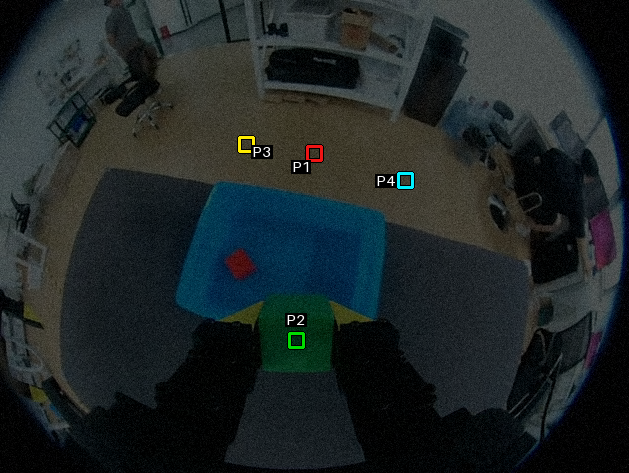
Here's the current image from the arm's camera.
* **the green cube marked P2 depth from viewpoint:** 8.9cm
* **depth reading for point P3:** 131.2cm
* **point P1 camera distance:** 127.5cm
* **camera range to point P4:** 121.4cm
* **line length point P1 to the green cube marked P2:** 130.6cm
